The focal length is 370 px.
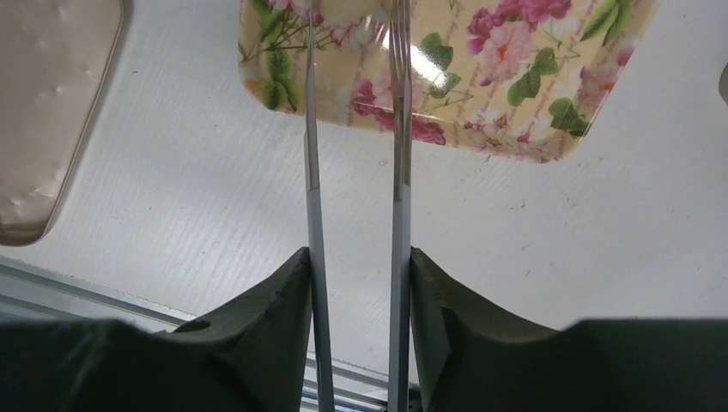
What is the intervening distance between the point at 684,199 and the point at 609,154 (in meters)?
0.095

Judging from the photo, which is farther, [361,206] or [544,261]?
[544,261]

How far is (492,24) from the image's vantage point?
20.4 cm

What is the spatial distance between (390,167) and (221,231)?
4.92 inches

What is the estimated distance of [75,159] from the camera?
0.209m

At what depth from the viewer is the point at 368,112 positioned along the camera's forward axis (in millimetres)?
219

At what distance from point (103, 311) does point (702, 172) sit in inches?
18.75

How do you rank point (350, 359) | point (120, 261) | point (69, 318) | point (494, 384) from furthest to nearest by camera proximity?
1. point (350, 359)
2. point (69, 318)
3. point (120, 261)
4. point (494, 384)

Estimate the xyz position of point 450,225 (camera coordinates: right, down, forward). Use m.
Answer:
(0.065, 0.012, 0.280)

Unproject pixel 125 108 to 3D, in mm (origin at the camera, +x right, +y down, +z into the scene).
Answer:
(-134, -57, 207)

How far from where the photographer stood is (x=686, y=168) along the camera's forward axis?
0.918 ft

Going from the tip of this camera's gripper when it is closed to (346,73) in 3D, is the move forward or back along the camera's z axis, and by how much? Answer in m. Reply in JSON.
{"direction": "forward", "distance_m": 0.060}

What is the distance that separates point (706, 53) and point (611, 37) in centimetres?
7.5

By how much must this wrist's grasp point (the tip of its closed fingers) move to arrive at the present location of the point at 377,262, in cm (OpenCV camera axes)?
(1.1, 2.4, 14.1)

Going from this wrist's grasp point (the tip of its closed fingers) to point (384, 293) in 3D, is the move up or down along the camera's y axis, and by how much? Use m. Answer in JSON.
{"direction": "down", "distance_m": 0.053}

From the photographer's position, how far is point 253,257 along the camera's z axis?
27.3 cm

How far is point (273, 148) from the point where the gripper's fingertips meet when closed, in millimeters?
113

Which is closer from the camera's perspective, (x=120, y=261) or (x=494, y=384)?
(x=494, y=384)

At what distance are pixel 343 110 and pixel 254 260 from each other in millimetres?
133

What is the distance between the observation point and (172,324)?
0.985ft

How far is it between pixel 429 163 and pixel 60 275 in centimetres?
27.2

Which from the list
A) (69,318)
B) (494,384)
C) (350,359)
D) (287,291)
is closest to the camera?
(494,384)

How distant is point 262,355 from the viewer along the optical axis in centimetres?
6.7

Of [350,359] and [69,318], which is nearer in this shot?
[69,318]

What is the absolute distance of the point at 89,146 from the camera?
0.215 meters

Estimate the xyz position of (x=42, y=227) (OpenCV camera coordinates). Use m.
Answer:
(-0.207, 0.012, 0.236)

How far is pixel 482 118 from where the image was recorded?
0.769 ft
